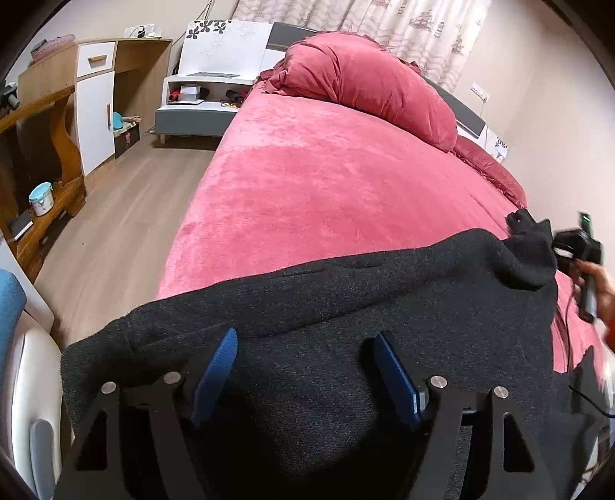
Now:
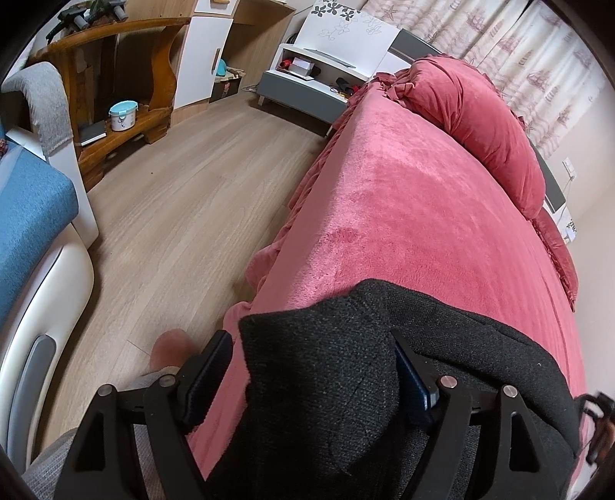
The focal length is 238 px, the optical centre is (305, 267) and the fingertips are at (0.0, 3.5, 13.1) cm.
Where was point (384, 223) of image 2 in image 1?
[222, 205]
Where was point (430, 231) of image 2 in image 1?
[278, 192]
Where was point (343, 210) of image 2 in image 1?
[190, 210]
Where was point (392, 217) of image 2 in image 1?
[232, 197]
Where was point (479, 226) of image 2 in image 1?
[357, 170]
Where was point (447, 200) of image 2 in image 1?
[311, 159]
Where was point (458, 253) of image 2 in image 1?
[316, 200]
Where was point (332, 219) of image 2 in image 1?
[183, 221]
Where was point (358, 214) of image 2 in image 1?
[200, 208]
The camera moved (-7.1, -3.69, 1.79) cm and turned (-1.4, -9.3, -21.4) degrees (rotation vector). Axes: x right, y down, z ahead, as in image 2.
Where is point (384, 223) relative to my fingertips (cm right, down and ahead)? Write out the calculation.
In image 1: (222, 205)
Lens distortion: too large to triangulate
Depth by eye ~ 16.2 cm
Right of the camera ~ 5.7 cm
Down from the camera ~ -3.2 cm
Offset = (right, down, depth) - fingertips = (5.7, -3.2, 16.2) - (0.0, 3.5, 13.1) = (5.7, -6.7, 3.1) cm
Between the fingers? no
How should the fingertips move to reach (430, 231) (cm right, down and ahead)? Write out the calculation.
In image 1: (278, 192)
Lens distortion: too large to triangulate
Depth by eye ~ 17.7 cm
Right of the camera ~ 10.5 cm
Down from the camera ~ -3.0 cm
Offset = (right, down, depth) - fingertips = (10.5, -3.0, 17.7) - (0.0, 3.5, 13.1) = (10.5, -6.5, 4.6) cm
Between the fingers? no
